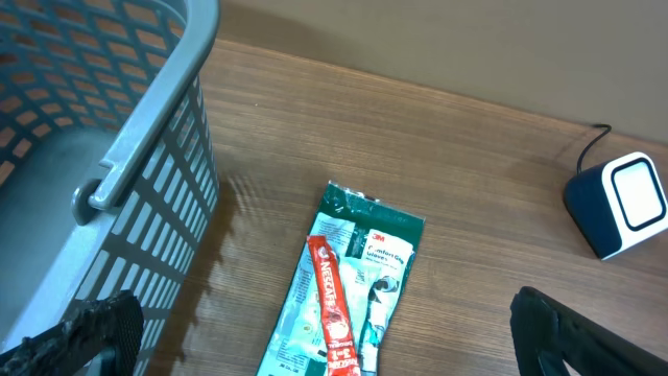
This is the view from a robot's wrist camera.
Between the grey lattice basket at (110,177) and the green plastic packet, the end-of-arm tool is nearest to the grey lattice basket.
